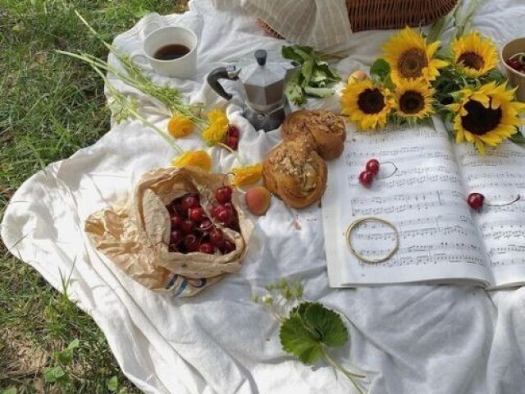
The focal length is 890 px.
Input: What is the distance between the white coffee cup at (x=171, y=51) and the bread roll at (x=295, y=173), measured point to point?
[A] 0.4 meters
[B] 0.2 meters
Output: A
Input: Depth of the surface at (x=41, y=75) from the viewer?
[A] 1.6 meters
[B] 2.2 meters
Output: A
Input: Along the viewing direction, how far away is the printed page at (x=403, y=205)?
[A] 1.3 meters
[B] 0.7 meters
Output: A
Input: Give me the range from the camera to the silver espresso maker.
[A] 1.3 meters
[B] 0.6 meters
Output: A
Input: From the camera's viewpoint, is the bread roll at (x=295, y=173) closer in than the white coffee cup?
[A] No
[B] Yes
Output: B
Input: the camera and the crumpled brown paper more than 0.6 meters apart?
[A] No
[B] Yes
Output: B
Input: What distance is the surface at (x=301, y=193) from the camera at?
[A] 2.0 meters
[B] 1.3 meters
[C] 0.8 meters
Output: B
